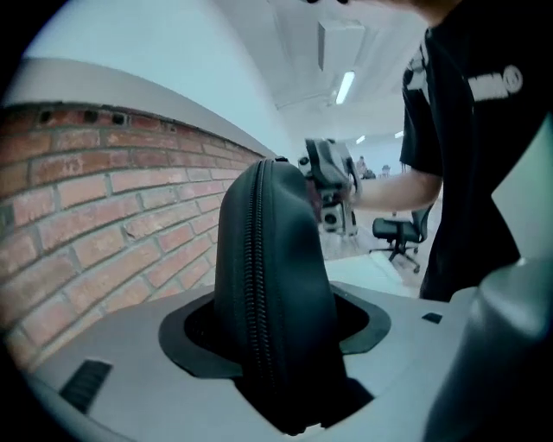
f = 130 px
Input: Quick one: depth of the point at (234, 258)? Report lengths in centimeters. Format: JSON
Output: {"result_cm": 9.2}
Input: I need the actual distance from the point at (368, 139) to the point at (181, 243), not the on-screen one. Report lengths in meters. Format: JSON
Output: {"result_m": 5.159}
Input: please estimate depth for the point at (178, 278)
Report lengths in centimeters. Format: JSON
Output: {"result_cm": 28.5}
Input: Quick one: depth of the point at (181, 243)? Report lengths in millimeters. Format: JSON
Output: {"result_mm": 324}
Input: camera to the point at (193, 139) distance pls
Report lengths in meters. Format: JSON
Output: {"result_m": 0.418}
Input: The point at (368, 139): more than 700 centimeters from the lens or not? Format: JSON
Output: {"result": false}
